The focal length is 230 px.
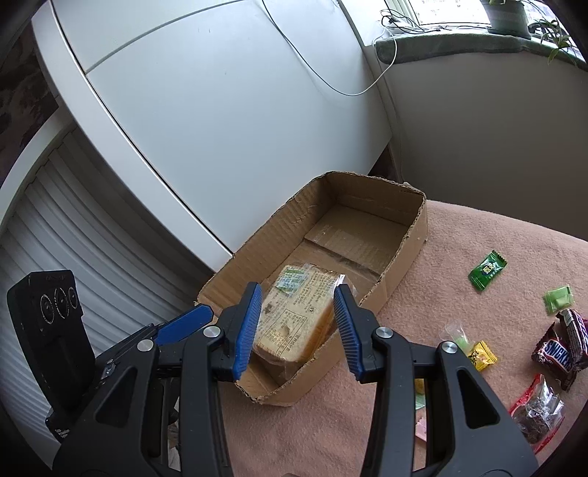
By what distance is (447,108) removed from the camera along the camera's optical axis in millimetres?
449

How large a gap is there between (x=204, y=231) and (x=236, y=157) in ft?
0.393

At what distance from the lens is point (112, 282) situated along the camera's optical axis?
31.8cm

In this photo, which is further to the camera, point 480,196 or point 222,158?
point 480,196

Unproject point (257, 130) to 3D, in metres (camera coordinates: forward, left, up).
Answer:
(0.332, 0.060, 0.163)

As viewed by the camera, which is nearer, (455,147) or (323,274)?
(323,274)

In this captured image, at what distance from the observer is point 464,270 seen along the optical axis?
189mm

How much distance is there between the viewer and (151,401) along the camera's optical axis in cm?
4.3

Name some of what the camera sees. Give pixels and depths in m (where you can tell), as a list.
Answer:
- Snickers [558, 354]
- yellow candy [481, 355]
- green packet [487, 270]: 0.168 m
- pink cloth [495, 235]

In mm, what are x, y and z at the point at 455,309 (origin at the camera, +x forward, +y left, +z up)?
(171, -155, -75)

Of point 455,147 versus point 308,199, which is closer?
point 308,199

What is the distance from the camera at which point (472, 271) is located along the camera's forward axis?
0.589 feet

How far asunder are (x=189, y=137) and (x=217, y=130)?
0.144 ft

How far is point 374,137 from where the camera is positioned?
58.0 cm

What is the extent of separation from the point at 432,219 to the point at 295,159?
0.257 meters

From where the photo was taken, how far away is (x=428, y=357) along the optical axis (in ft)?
0.206

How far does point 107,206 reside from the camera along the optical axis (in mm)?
293

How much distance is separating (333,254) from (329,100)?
34.2 centimetres
